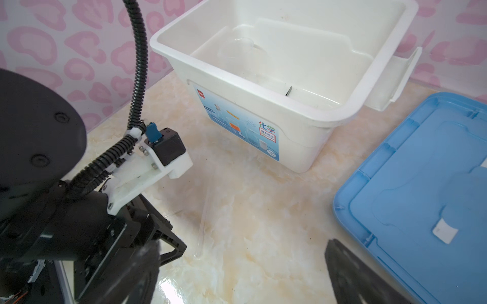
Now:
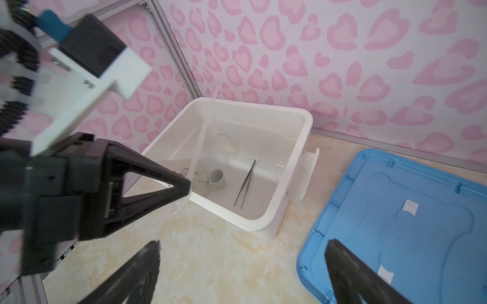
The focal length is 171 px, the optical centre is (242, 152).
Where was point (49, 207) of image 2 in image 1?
moved
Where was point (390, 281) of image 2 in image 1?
[450, 237]
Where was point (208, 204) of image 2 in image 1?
[254, 87]
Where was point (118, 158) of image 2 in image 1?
moved
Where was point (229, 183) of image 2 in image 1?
hidden
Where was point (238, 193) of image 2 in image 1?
hidden
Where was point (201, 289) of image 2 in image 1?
[213, 207]
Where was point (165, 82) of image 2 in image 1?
out of view
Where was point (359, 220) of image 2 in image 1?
[419, 168]
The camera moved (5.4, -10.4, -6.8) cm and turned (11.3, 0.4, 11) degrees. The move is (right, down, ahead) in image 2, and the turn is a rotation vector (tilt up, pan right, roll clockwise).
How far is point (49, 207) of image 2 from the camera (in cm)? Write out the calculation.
Same point in image 1: it moved, so can't triangulate
Depth ≈ 9.3 cm
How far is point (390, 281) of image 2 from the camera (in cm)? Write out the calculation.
Same point in image 1: (450, 237)
Lens distortion: small, but non-square pixels can throw off triangulation
Depth ≈ 27.8 cm
